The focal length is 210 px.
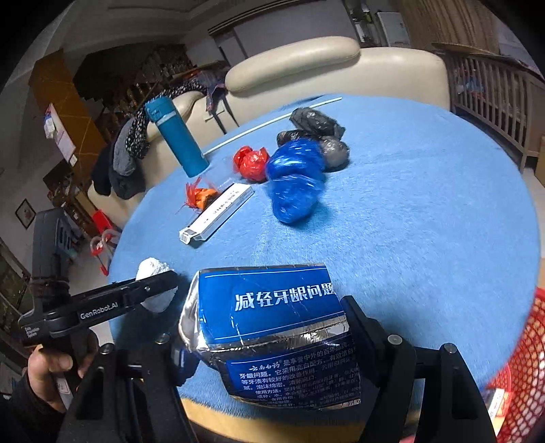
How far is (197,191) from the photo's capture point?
1.064ft

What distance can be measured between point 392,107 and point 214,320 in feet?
1.945

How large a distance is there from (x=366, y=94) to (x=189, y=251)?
761 mm

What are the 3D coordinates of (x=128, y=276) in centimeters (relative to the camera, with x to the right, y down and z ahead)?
(-24.7, 6.2, 28.7)

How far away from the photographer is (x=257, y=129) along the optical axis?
58.1cm

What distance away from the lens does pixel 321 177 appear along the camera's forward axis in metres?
0.228

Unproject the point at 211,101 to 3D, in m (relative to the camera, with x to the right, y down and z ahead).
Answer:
(-0.264, -0.573, 0.701)

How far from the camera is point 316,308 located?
0.089 m

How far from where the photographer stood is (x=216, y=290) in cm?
8.9

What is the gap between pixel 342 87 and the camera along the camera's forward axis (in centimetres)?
57.9

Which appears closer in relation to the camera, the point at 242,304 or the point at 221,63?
the point at 242,304

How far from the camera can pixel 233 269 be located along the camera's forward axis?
9.9 centimetres

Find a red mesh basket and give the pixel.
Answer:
(517, 367)

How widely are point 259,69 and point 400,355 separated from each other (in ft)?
2.710

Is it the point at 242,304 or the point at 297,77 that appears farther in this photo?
the point at 297,77

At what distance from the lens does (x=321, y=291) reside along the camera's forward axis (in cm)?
9.7

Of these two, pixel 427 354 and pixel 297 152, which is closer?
pixel 427 354

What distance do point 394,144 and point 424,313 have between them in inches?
10.73
